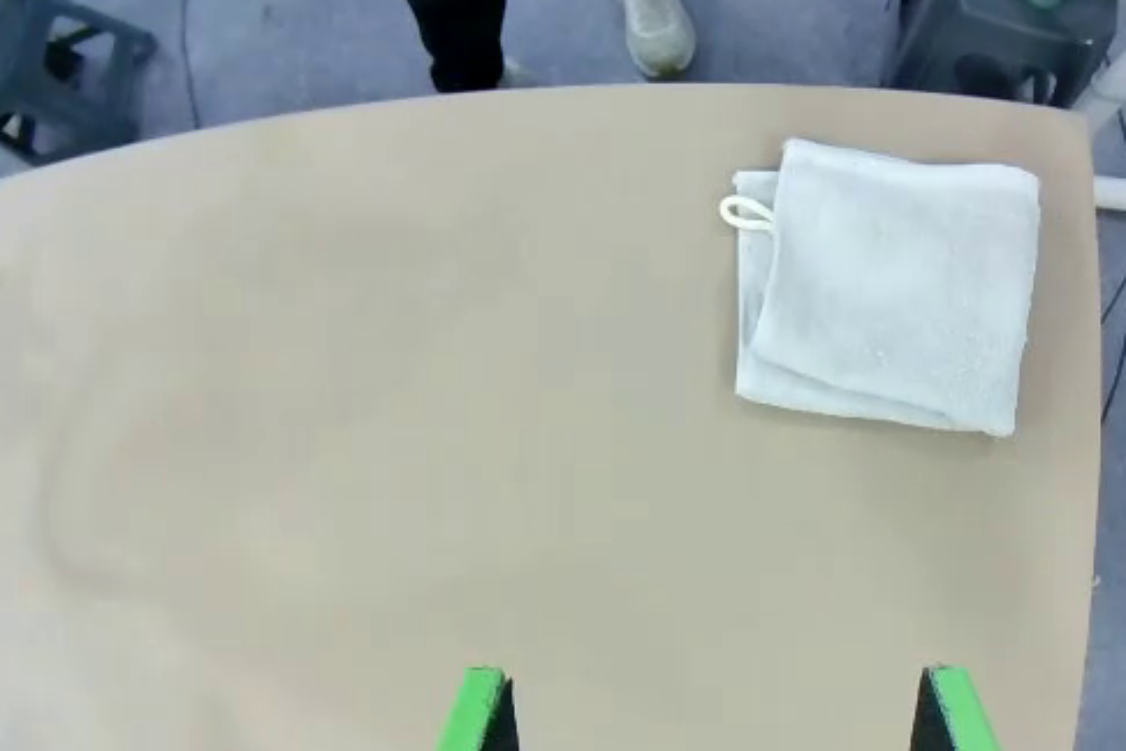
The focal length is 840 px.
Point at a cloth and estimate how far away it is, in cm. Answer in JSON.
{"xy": [883, 295], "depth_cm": 49.5}
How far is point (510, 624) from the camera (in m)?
0.552
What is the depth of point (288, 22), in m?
1.496
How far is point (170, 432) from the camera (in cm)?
57.3
